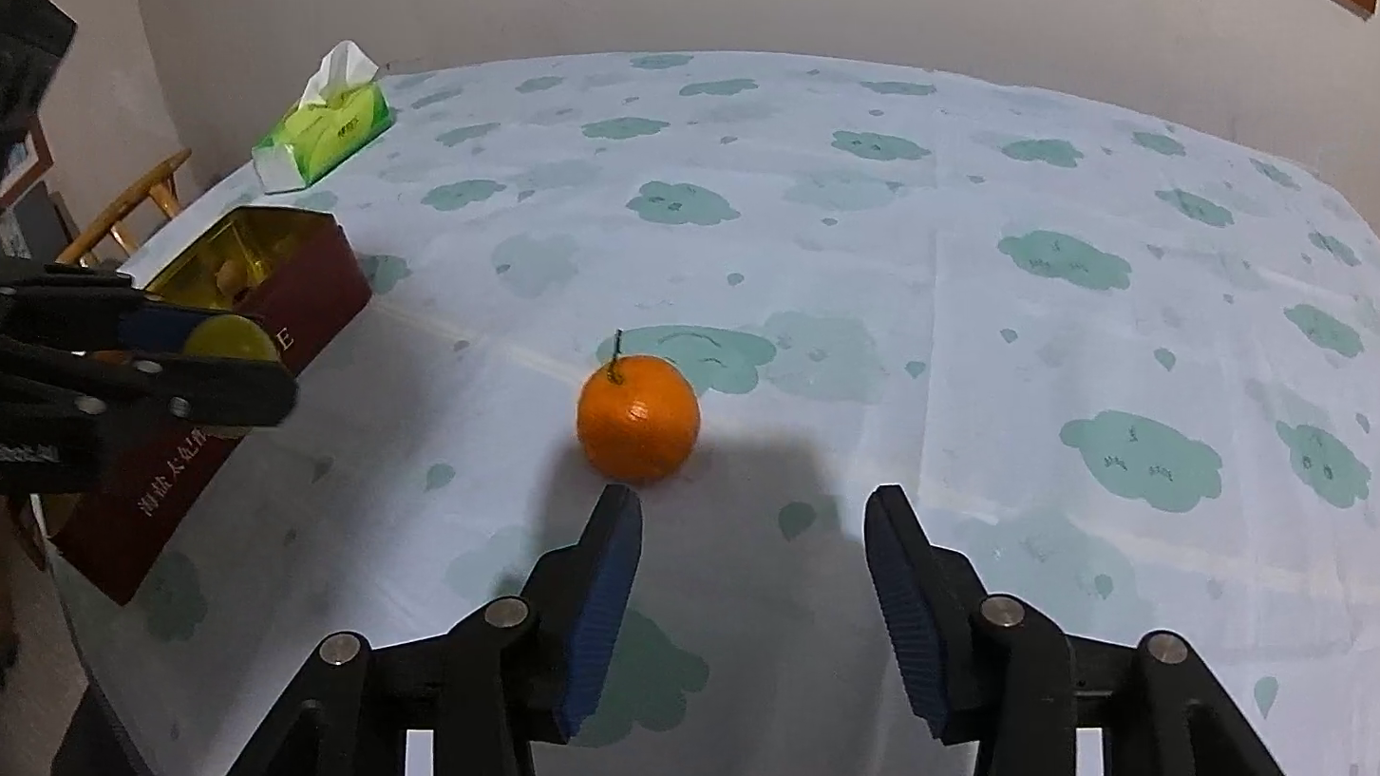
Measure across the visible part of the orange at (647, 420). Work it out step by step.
Actual size ≈ 3.7 cm
Edge pixels: (578, 416), (699, 423)
Size in the image = √((699 − 578)² + (423 − 416)²) = 121 px
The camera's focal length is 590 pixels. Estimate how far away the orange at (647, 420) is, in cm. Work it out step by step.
Distance = focal length × actual size / size in the image = 590 × 3.7 / 121 = 18.0 cm
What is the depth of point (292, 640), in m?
0.134
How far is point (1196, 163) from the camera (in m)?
0.364
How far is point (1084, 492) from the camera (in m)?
0.168
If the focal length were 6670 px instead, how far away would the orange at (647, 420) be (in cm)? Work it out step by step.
Distance = focal length × actual size / size in the image = 6670 × 3.7 / 121 = 204.0 cm
